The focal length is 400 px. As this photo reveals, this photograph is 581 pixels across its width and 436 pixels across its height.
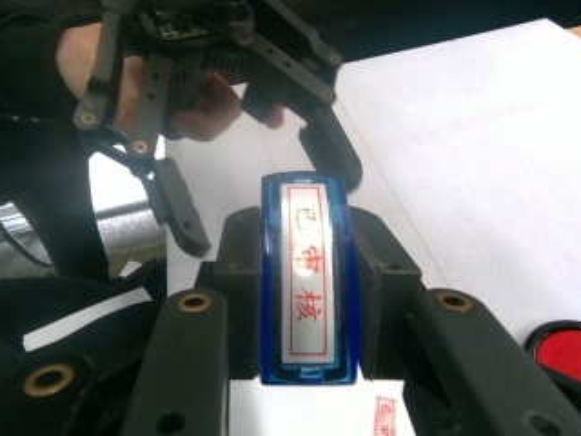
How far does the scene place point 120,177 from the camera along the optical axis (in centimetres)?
147.1

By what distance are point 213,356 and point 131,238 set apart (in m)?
1.322

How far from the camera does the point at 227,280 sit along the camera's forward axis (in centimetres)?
7.6

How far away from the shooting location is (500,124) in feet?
1.284

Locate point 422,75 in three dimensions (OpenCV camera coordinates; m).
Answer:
(0.148, -0.162, 0.458)

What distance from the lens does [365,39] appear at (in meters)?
1.011

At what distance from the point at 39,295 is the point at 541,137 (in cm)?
47.5

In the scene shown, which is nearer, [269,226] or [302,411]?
[269,226]

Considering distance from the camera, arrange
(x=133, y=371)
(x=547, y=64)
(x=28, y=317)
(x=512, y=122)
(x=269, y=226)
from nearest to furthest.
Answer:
(x=133, y=371) → (x=269, y=226) → (x=28, y=317) → (x=512, y=122) → (x=547, y=64)

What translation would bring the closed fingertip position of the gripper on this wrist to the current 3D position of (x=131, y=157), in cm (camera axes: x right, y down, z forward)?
(-6.7, -3.4, 4.6)

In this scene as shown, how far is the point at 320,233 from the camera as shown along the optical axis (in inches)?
3.60

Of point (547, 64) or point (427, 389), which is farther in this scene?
point (547, 64)

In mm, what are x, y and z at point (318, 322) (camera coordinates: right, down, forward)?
(6, 23, 86)

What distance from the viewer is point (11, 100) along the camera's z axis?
228mm

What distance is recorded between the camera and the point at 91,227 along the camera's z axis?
455mm

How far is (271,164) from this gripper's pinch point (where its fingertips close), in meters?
0.279

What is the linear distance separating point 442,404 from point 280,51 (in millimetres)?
167

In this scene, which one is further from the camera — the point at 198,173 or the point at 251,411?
the point at 198,173

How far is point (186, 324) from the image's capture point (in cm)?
6.4

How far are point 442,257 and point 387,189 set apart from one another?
0.255 ft

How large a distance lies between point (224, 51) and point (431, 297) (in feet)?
0.497

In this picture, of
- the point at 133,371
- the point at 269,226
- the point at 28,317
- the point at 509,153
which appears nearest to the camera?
the point at 133,371

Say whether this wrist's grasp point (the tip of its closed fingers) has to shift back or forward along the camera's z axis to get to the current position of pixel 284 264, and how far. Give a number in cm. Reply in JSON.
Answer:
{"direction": "back", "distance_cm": 2.4}

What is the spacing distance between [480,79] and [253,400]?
40.4cm

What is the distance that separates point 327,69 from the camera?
21.0 cm

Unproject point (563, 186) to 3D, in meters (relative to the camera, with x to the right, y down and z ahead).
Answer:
(0.222, -0.026, 0.335)

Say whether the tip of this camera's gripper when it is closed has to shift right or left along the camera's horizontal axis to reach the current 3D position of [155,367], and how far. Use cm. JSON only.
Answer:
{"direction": "left", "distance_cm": 2.0}
